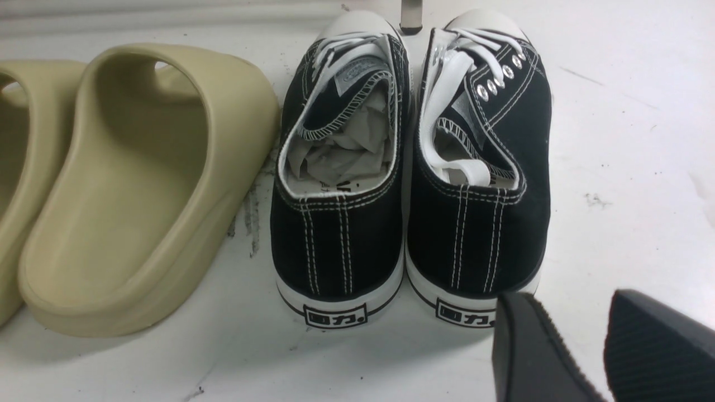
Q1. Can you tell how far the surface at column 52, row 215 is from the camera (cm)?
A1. 28.2 centimeters

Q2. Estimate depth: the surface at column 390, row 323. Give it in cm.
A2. 26.8 centimeters

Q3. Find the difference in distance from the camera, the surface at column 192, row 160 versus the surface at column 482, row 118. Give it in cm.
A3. 8.7 centimeters

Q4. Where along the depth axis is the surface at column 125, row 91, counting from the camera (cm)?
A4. 32.7 centimeters

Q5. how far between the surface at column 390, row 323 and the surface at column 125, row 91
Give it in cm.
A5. 22.4 centimeters

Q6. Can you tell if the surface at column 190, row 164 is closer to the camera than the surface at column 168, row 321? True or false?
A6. False

